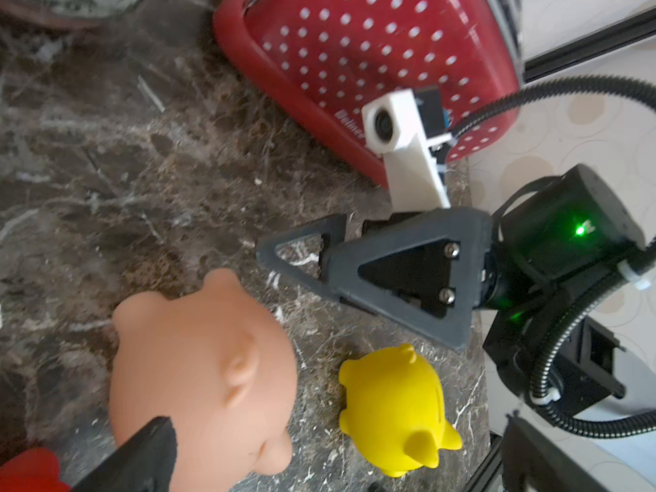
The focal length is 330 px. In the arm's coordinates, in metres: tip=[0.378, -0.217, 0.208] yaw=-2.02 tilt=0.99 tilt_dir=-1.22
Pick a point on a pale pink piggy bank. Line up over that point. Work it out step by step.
Pale pink piggy bank: pixel (203, 364)
Where the gripper would land: (193, 385)
Offset right in the image ~ 0.005 m
Offset up in the image ~ 0.009 m
Image right, in the arm's axes = (cos(yaw), sin(yaw)) = (cos(-2.02), sin(-2.02)) = (-0.434, -0.901)
Image up, in the arm's axes = (-sin(yaw), cos(yaw)) = (0.901, -0.434)
Move = offset right * image right + offset up * image up = 0.005 * (-0.434, -0.901) + 0.009 * (0.901, -0.434) = (0.006, -0.008) m
Goal = tip + move = (0.378, -0.217) + (0.006, -0.008) = (0.384, -0.225) m
Length of the move = sqrt(0.006**2 + (-0.008)**2) = 0.010 m
Lined up already (within 0.02 m)? 0.010 < 0.02, so yes
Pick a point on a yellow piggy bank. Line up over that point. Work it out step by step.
Yellow piggy bank: pixel (392, 419)
Where the gripper would land: (193, 385)
Offset right in the image ~ 0.211 m
Offset up in the image ~ -0.064 m
Image right, in the arm's axes = (cos(yaw), sin(yaw)) = (cos(-2.02), sin(-2.02)) = (-0.434, -0.901)
Image up, in the arm's axes = (-sin(yaw), cos(yaw)) = (0.901, -0.434)
Move = offset right * image right + offset up * image up = 0.211 * (-0.434, -0.901) + (-0.064) * (0.901, -0.434) = (-0.149, -0.162) m
Goal = tip + move = (0.378, -0.217) + (-0.149, -0.162) = (0.229, -0.379) m
Length of the move = sqrt((-0.149)**2 + (-0.162)**2) = 0.220 m
Lined up already (within 0.02 m)? 0.220 >= 0.02, so no
